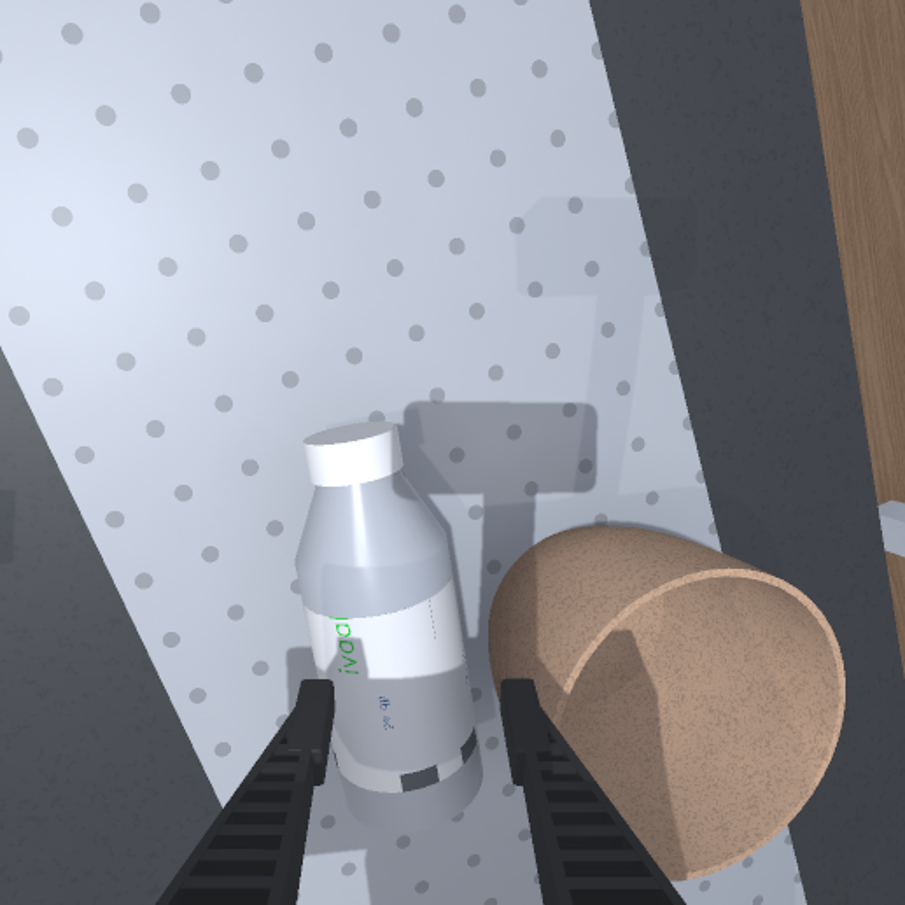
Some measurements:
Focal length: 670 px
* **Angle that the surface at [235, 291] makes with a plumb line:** 90 deg
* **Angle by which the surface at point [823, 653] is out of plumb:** 1 deg
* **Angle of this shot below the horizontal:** 70 deg
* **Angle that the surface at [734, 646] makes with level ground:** 82 deg
